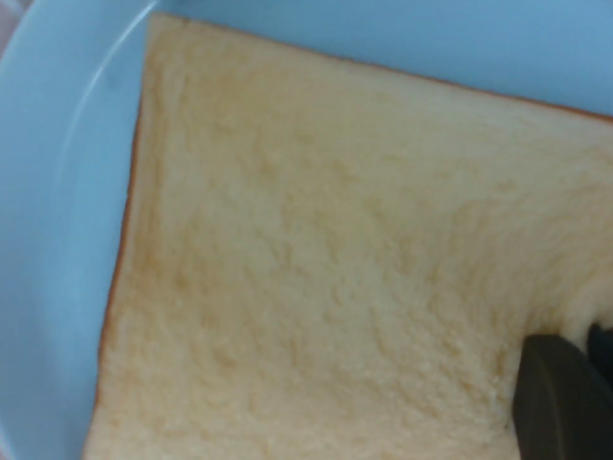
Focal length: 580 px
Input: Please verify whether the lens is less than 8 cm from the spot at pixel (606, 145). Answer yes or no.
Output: no
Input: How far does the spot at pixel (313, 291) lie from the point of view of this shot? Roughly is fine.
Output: 12 cm
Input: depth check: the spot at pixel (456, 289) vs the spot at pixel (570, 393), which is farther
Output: the spot at pixel (456, 289)
